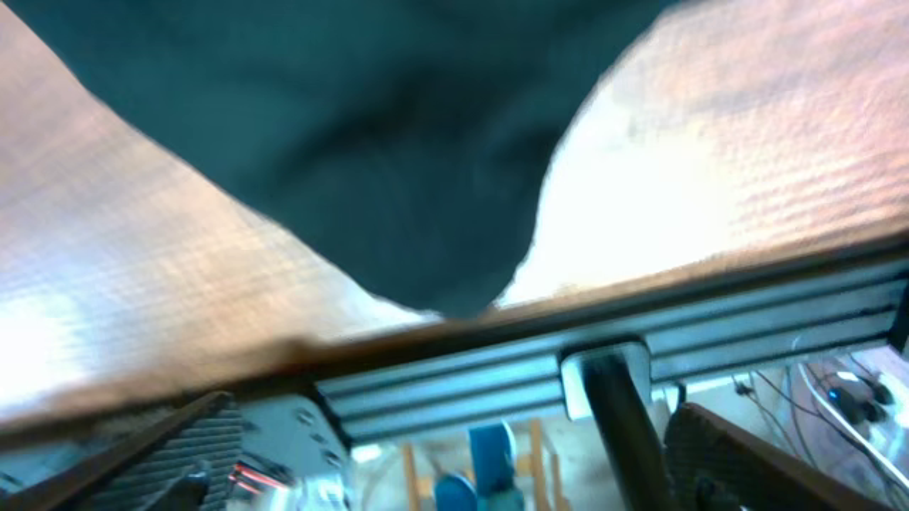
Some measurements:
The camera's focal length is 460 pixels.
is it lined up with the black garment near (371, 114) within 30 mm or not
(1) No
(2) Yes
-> (1)
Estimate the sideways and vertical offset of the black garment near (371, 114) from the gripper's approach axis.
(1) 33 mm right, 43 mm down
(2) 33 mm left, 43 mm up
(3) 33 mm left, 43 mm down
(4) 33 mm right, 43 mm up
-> (2)
